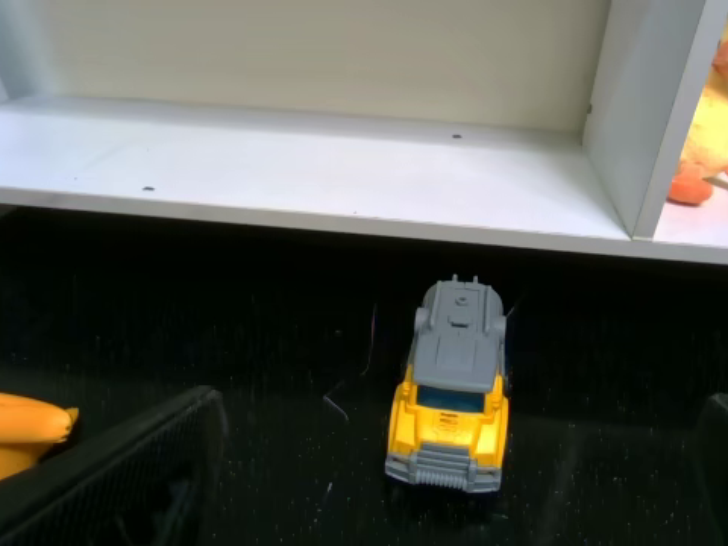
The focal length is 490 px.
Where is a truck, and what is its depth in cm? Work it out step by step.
Position in the image: (449, 408)
Endpoints: (441, 485), (466, 282)
Size in the image = sqrt((466 - 441)^2 + (485 - 282)^2) = 205 px
Actual size ≈ 10.0 cm
Distance = focal length * actual size / size in the image = 490 * 10.0 / 205 = 23.9 cm
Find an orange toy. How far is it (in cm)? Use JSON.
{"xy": [11, 425], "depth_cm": 19.6}
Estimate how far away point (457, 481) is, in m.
0.225
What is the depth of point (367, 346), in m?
0.334
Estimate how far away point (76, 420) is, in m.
0.271
